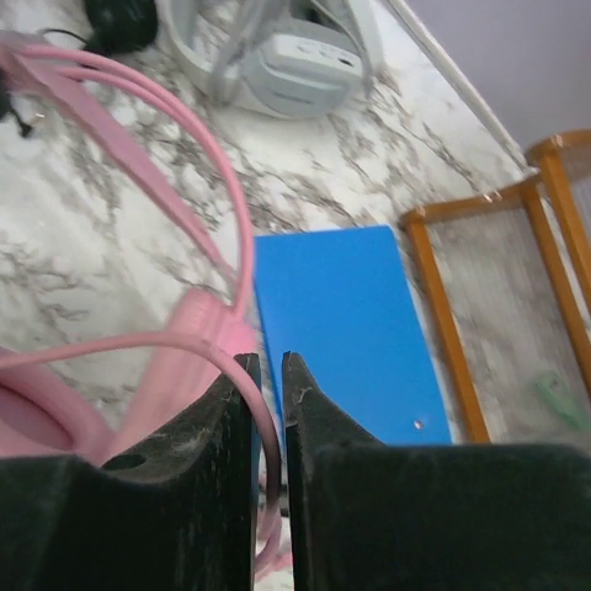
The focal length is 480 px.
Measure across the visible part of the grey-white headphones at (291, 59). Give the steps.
Physical size: about 19.7 cm
Edges: (176, 59), (382, 59)
Size in the image = 382 - 176 = 206 px
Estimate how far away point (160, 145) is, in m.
0.45
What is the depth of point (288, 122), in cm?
50.1
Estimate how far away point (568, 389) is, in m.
0.51
